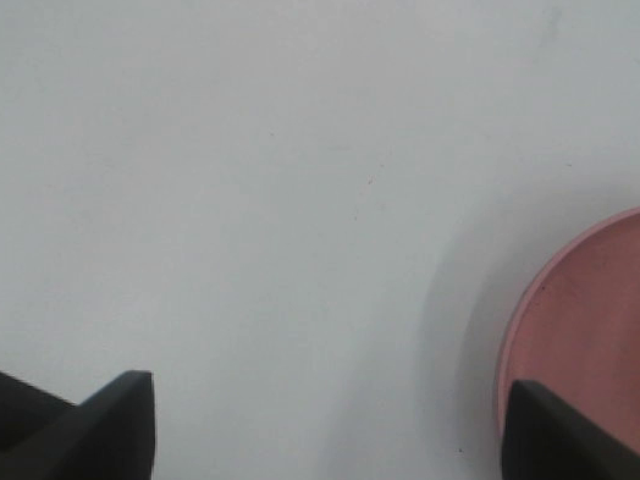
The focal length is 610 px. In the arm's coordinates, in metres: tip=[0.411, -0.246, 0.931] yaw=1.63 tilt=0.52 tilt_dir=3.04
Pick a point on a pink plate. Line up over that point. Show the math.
Pink plate: pixel (606, 320)
Where the gripper would land: (293, 379)
Error right in the image ≈ 0.158 m
Error up in the image ≈ 0.030 m
Image right, in the arm's axes = (cos(yaw), sin(yaw)) = (cos(1.63), sin(1.63)) = (-0.059, 0.998)
Image up, in the arm's axes = (-sin(yaw), cos(yaw)) = (-0.998, -0.059)
Move = error right · image right + error up · image up = 0.158 · (-0.059, 0.998) + 0.030 · (-0.998, -0.059) = (-0.039, 0.156) m
Goal = tip + move = (0.411, -0.246) + (-0.039, 0.156) = (0.372, -0.090) m
Length of the move = √((-0.039)² + 0.156²) = 0.161 m
Lined up before the move (within 0.02 m)? 0.161 ≥ 0.02, so no
